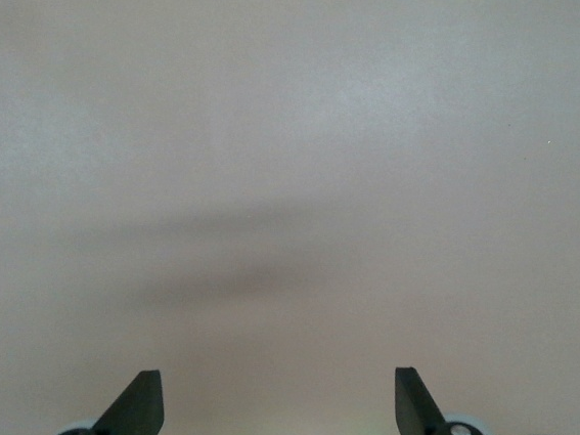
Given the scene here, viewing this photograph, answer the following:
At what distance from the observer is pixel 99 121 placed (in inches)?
24.02

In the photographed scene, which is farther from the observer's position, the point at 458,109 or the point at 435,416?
the point at 458,109

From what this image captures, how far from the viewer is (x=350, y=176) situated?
0.60 meters

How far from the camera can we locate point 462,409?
26.14 inches

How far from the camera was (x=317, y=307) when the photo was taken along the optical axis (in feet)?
2.12

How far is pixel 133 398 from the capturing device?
128 mm

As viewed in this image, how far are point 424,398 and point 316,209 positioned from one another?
0.50m

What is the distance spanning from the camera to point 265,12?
22.25 inches

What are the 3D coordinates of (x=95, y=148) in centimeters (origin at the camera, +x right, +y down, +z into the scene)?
(-29.8, -10.5, 61.9)

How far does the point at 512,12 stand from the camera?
0.54m

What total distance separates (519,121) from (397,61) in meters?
0.20

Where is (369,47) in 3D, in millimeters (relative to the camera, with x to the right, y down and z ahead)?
(114, -241, 564)

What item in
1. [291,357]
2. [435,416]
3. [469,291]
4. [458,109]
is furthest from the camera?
[291,357]

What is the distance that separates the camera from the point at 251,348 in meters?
0.67

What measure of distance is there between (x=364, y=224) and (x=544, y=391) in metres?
0.43

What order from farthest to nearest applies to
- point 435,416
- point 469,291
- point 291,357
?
point 291,357 > point 469,291 > point 435,416

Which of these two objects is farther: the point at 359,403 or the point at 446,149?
the point at 359,403

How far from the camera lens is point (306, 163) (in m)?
0.60

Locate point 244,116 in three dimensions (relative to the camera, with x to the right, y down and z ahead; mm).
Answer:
(-66, -150, 594)

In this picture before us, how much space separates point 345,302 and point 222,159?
11.79 inches

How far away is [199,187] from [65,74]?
0.836 ft

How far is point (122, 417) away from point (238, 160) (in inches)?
20.17

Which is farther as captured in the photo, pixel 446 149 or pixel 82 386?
pixel 82 386
